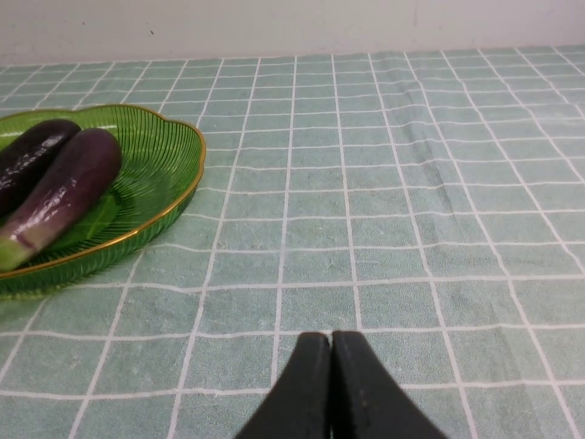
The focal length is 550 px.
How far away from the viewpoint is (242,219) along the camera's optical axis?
16.40 inches

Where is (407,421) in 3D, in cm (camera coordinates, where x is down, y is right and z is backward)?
(2.9, 1.7, -7.9)

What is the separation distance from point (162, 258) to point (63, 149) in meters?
0.13

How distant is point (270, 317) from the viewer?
0.33 meters

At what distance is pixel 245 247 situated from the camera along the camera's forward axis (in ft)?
1.27

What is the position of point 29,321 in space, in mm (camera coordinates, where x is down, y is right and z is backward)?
(61, -156, -335)

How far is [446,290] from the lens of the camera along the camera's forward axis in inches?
13.17

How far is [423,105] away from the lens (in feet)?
1.88

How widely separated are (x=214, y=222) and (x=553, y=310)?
0.24 metres

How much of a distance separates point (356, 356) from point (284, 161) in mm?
397

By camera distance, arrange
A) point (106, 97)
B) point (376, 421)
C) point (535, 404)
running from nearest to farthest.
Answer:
point (376, 421)
point (535, 404)
point (106, 97)

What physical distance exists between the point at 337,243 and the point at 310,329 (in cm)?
8.4

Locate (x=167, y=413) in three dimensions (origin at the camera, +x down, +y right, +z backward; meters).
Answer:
(0.096, -0.062, -0.275)

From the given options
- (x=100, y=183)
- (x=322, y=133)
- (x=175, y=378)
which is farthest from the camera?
(x=322, y=133)

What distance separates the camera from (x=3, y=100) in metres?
0.66

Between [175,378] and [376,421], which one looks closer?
[376,421]

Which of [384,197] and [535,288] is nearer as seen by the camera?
[535,288]

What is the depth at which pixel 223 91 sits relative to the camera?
64.0 cm

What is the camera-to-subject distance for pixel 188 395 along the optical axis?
283mm

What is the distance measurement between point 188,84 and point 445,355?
1.596ft

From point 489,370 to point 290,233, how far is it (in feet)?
0.55

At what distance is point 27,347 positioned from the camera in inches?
12.50

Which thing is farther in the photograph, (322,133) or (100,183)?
(322,133)
